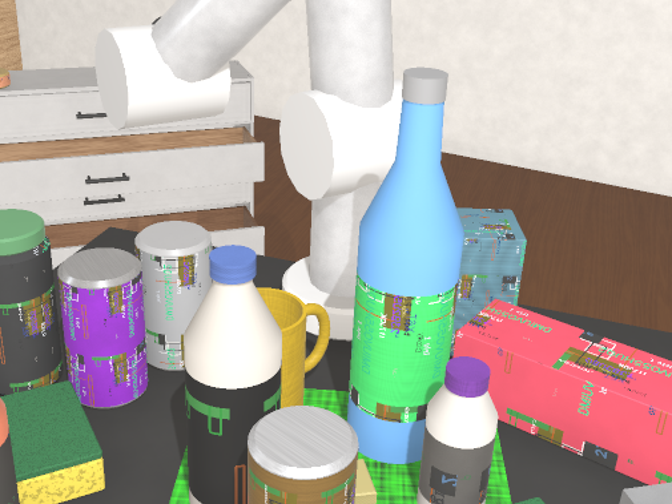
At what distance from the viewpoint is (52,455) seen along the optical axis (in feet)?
2.051

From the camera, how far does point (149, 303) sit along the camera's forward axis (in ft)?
2.483

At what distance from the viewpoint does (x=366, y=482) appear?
2.051 ft

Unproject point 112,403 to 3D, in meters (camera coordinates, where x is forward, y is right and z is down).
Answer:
(0.728, -0.186, 0.126)

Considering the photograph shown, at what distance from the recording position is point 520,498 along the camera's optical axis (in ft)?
2.174

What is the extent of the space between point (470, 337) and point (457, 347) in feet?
0.060

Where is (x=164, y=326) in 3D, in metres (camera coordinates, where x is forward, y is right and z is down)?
(0.761, -0.149, 0.065)

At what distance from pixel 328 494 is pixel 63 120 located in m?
1.853

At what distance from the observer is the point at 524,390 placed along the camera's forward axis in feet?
2.353

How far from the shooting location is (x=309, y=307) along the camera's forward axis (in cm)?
73.1

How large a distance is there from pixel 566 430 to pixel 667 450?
79mm

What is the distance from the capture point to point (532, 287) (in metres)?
2.572

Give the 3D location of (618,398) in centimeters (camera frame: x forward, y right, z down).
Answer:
(66.9, 21.3, 11.1)

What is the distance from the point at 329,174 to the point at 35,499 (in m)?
0.350

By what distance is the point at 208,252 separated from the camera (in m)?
0.754

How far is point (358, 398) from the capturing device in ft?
2.232
